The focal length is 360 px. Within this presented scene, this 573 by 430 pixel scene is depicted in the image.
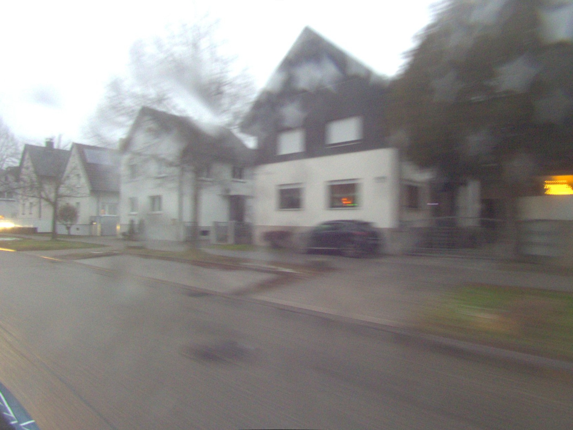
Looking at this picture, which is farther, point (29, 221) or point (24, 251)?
point (29, 221)

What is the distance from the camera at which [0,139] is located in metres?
34.0

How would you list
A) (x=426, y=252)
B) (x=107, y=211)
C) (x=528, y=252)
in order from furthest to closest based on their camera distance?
(x=107, y=211), (x=426, y=252), (x=528, y=252)

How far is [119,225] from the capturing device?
121 feet

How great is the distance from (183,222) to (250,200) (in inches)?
224

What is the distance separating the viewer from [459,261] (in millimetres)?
13156

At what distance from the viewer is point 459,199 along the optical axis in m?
18.3

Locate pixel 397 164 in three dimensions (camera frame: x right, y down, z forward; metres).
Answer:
(4.66, -2.07, 15.09)

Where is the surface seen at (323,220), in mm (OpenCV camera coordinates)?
(1783, 236, 17130)

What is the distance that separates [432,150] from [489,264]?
4275 mm

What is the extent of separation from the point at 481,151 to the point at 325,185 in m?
6.69

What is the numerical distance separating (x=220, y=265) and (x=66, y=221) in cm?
2740

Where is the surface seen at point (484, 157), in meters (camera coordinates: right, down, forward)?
(7.51, -2.11, 13.69)

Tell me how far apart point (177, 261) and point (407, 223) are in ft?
30.1

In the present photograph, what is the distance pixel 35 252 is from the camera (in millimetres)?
18650

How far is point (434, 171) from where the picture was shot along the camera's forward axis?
13596 mm

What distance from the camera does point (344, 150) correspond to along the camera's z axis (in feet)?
54.1

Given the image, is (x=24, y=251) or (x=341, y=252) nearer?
(x=341, y=252)

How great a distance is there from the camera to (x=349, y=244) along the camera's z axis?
1376 centimetres

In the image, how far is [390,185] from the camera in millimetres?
15038

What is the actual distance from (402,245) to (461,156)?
4.08 m

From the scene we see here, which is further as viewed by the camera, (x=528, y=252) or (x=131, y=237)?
(x=131, y=237)

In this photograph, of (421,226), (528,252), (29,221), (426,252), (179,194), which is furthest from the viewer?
(29,221)
